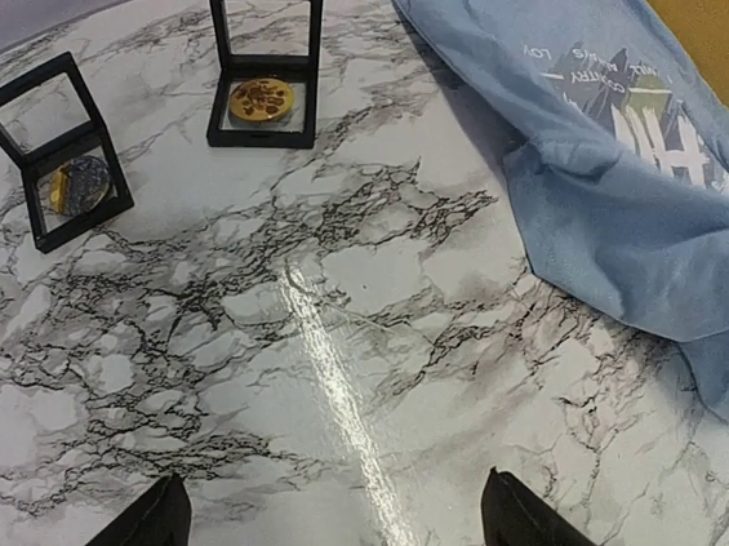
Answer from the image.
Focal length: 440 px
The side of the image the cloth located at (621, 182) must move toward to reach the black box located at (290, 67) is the left.
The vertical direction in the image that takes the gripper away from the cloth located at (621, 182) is down.
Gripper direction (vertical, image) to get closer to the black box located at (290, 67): up.
